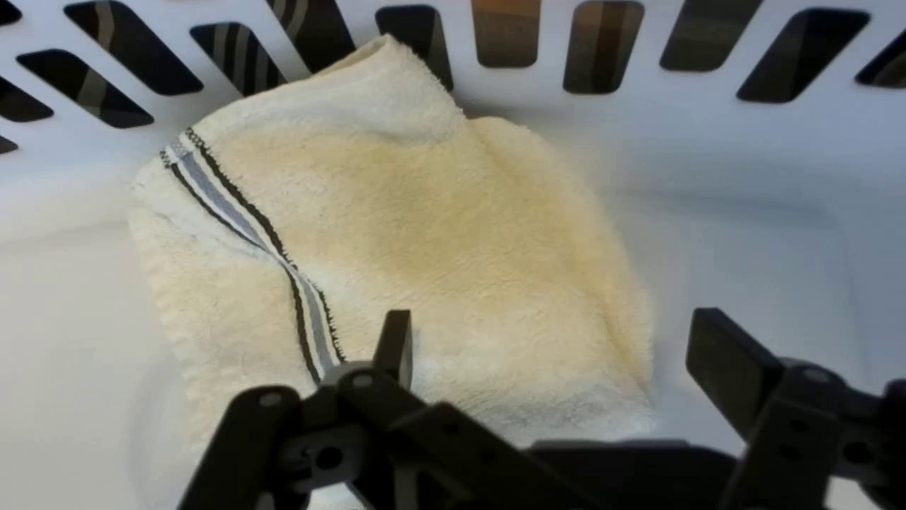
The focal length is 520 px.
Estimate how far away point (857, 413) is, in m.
0.111
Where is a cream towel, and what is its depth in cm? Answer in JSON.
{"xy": [439, 234], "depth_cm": 18.6}
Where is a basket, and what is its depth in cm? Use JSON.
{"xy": [673, 156], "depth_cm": 21.1}
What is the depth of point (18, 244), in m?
0.245
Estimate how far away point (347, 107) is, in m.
0.182
